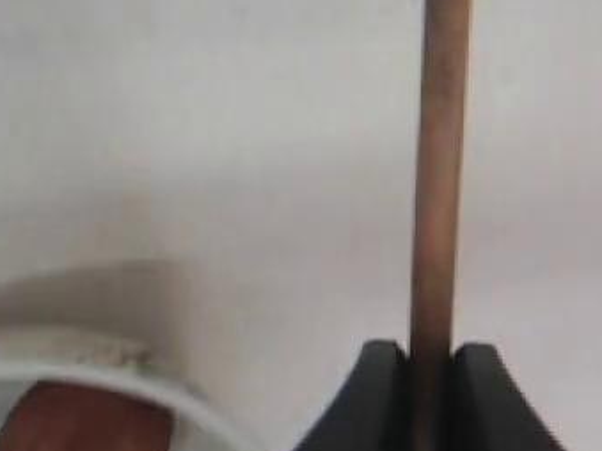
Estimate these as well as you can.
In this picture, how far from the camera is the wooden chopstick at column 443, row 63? about 101 mm
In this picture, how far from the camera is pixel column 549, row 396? about 271 mm
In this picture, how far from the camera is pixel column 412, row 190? about 235 mm
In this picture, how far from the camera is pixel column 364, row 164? about 230 mm
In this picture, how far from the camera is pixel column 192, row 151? about 224 mm
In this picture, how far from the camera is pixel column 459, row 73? about 102 mm
